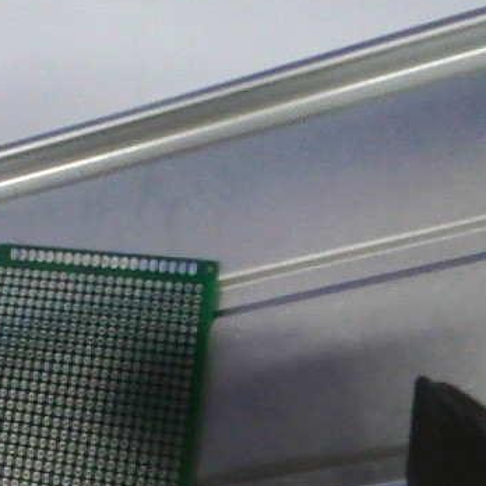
the green circuit board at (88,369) left-right offset from the fingertips: 3 centimetres to the left
lateral gap from the fingertips to the grey metal tray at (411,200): 5 centimetres to the right
